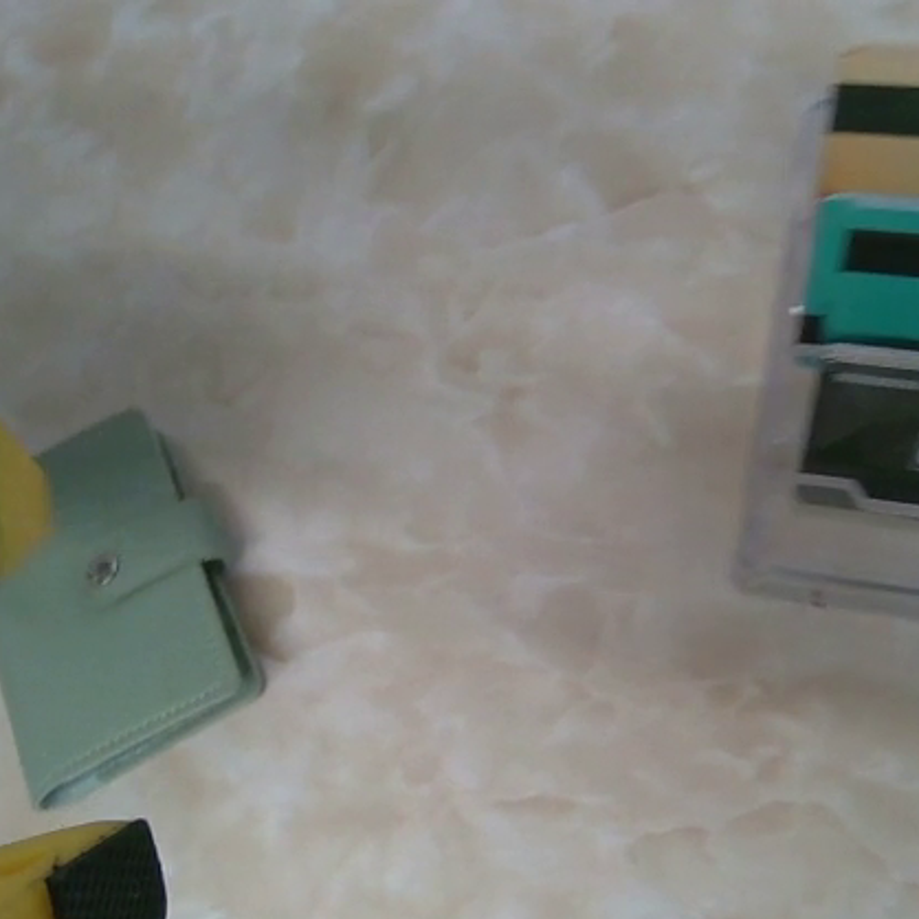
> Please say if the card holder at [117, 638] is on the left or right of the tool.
left
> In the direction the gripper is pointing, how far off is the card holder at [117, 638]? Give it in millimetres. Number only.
151
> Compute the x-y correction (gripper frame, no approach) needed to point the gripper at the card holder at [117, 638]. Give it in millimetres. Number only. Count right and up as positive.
[-137, -68]
